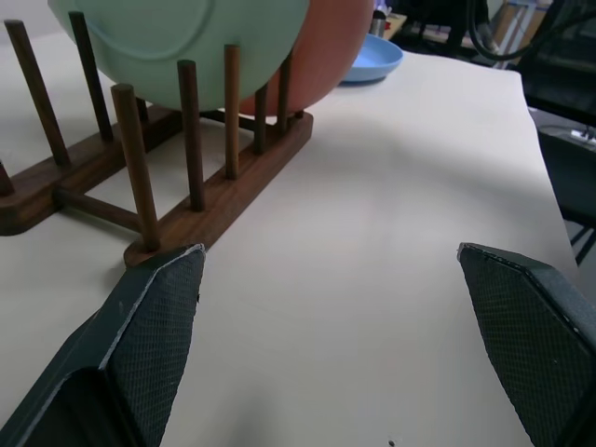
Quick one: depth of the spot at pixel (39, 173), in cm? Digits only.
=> 20.9
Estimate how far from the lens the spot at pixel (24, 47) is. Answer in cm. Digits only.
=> 17.6
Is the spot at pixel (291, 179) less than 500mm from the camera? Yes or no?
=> yes
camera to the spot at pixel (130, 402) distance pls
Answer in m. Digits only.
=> 0.060
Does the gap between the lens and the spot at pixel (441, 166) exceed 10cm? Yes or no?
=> yes
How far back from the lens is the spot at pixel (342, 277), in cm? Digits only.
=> 19.5
